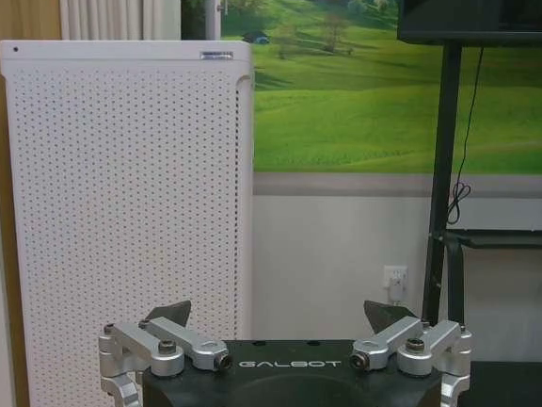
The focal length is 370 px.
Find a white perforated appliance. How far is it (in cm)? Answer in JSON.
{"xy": [131, 132], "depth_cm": 82.5}
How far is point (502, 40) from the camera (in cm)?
102.3
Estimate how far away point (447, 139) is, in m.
1.17
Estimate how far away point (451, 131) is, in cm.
116.5
